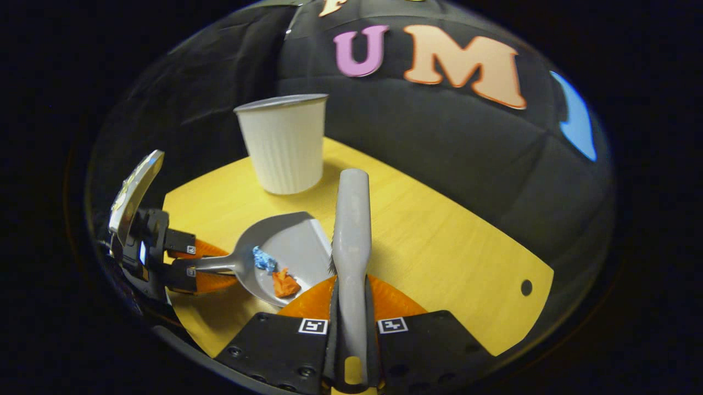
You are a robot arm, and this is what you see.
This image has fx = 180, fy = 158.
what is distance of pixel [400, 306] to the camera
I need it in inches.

3.4 in

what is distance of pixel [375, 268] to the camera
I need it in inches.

11.1 in

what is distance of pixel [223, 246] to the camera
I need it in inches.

11.5 in

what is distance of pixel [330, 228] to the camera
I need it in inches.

13.7 in

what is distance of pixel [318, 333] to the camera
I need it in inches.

2.3 in

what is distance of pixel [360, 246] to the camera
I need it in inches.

5.0 in

